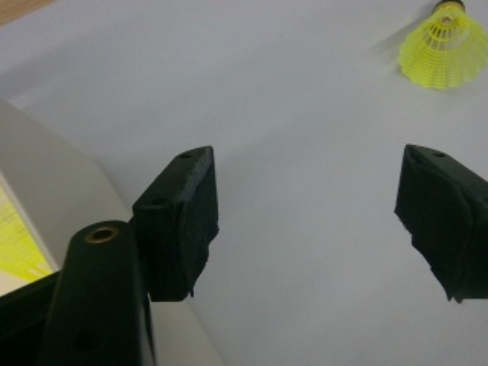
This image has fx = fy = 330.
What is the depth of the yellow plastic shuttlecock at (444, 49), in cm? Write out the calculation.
Real size ≈ 6.1 cm
Endpoints: (419, 26), (475, 76)
Size in the image = √((475 − 419)² + (76 − 26)²) = 75 px
Distance = focal length × real size / size in the image = 330 × 6.1 / 75 = 26.8 cm
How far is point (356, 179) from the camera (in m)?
0.266
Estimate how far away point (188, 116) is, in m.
0.260
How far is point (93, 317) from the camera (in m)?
0.052
